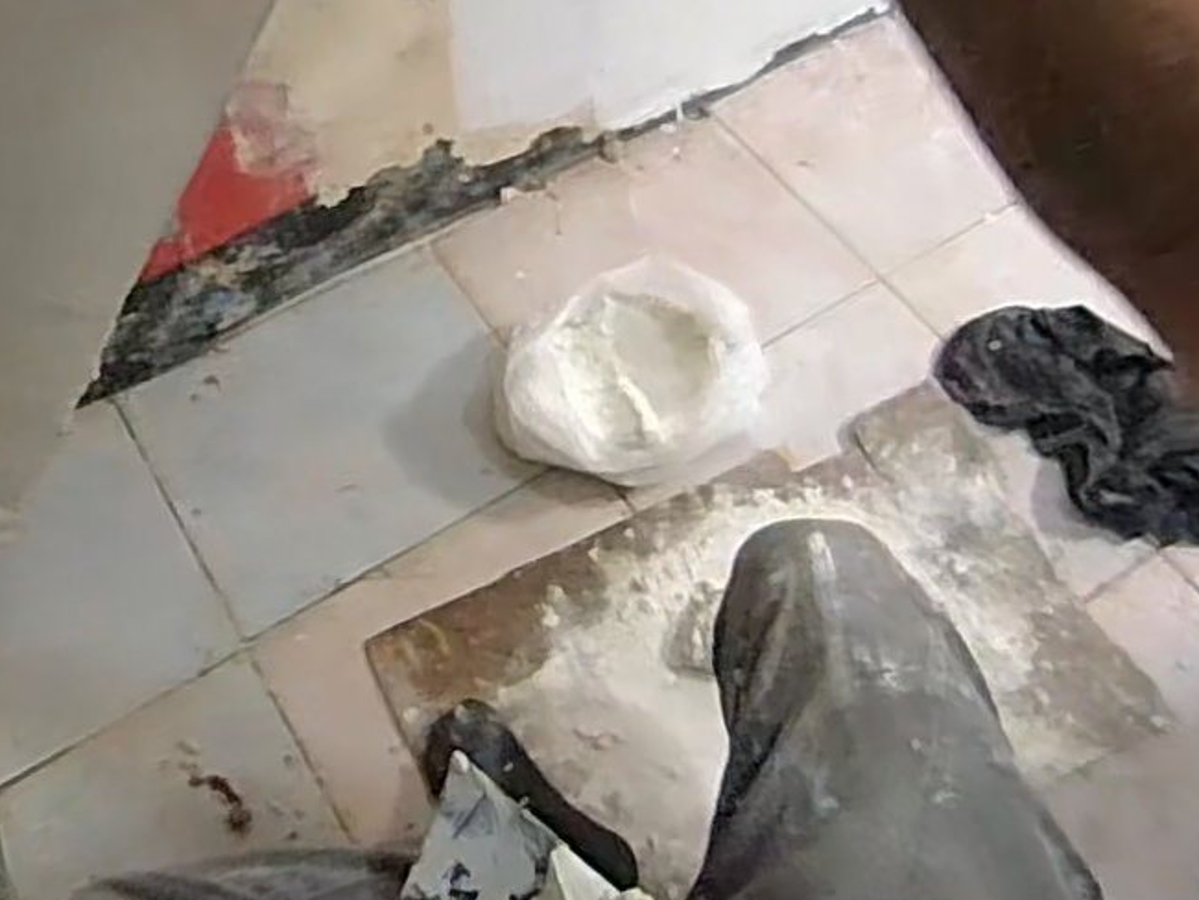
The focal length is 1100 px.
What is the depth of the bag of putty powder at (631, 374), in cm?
115.1
